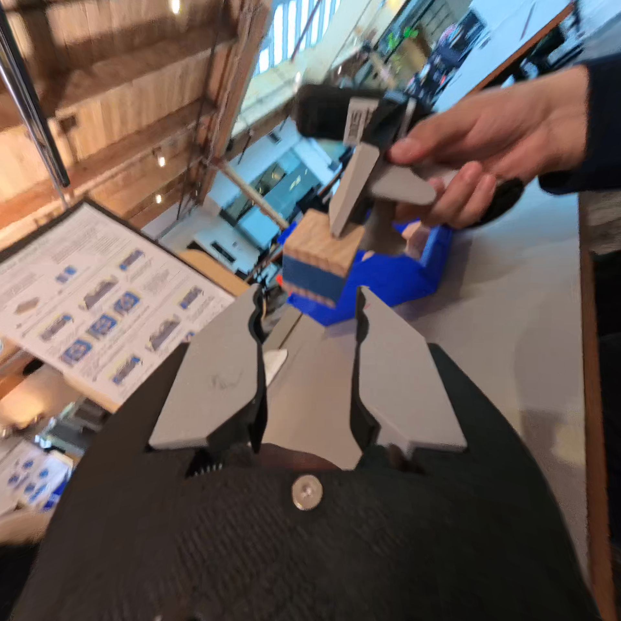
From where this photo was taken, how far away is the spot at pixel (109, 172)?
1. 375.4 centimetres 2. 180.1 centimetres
1
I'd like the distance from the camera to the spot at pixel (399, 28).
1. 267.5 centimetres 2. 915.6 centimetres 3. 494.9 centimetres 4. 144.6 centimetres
3
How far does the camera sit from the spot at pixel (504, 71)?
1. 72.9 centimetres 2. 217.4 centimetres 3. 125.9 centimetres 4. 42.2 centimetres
3
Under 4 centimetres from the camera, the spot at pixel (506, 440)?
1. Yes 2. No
2
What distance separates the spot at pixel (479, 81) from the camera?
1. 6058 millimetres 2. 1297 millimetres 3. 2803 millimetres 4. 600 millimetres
2
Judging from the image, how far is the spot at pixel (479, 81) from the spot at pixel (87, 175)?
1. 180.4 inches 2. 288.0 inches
1
